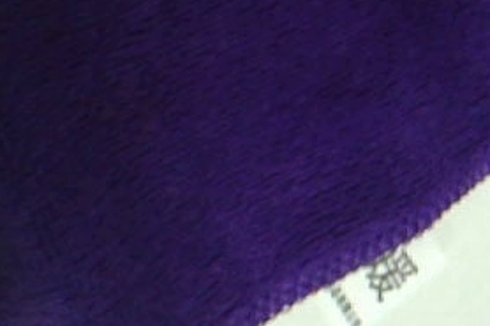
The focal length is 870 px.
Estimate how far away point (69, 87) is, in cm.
11.4
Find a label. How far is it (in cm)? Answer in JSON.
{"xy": [383, 284], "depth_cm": 15.4}
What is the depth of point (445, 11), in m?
0.140
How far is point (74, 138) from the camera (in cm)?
11.5
